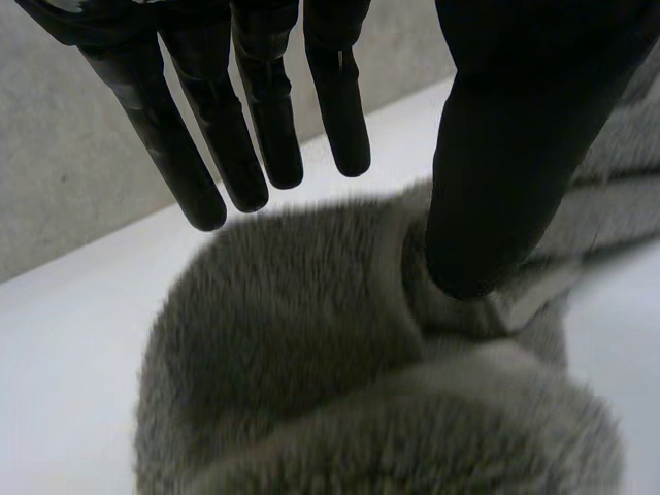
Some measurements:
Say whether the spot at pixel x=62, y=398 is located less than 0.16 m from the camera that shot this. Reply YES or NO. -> NO
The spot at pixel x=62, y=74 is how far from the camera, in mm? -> I'd estimate 548 mm.
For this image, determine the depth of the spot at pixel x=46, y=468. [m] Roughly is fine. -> Somewhere near 0.31 m.
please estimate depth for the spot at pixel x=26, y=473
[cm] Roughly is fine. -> Somewhere near 31 cm.
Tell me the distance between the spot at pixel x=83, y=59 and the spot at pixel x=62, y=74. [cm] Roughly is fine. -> Roughly 3 cm in a straight line.
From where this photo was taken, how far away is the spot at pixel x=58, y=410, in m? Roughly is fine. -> 0.35 m.
